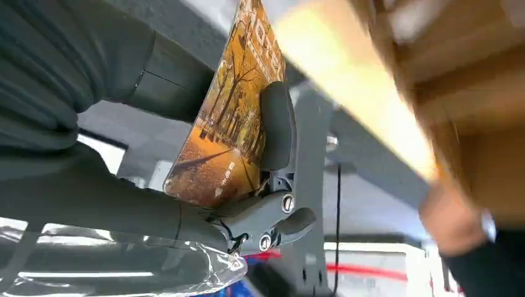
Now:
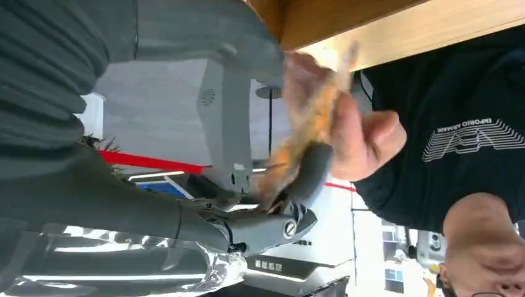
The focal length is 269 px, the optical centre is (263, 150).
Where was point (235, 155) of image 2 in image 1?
[307, 245]
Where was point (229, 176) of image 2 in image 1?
[300, 271]
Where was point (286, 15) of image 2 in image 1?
[475, 163]
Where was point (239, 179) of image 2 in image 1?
[311, 276]
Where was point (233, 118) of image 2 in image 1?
[305, 202]
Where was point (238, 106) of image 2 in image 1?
[311, 189]
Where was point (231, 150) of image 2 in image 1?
[302, 239]
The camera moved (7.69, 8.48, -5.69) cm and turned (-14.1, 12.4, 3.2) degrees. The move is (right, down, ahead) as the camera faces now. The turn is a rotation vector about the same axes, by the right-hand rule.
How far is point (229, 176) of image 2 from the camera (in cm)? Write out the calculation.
In image 1: (300, 271)
Lens distortion: small
With the camera's turn undone = (300, 271) rotated by (14.1, -12.4, -3.2) degrees = (245, 197)
Disparity in y = 197 − 176 = 21 px
Pixels from centre = 197 − 150 = 47 px
Depth = (focal length × move down − pixels from centre × move ahead) / disparity = (269 × 8.48 − 47 × (-5.69)) / 21 = (2281.12 − (-267.43)) / 21 = 2548.55 / 21 = 121.4 cm
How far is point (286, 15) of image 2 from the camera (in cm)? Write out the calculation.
In image 1: (475, 163)
Lens distortion: small
With the camera's turn undone = (475, 163) rotated by (14.1, -12.4, -3.2) degrees = (395, 89)
Disparity in x = 395 − 286 = 109 px
Pixels from centre = 395 − 263 = 132 px
Depth = (focal length × move right − pixels from centre × move ahead) / disparity = (269 × 7.69 − 132 × (-5.69)) / 109 = (2068.61 − (-751.08)) / 109 = 2819.69 / 109 = 25.9 cm
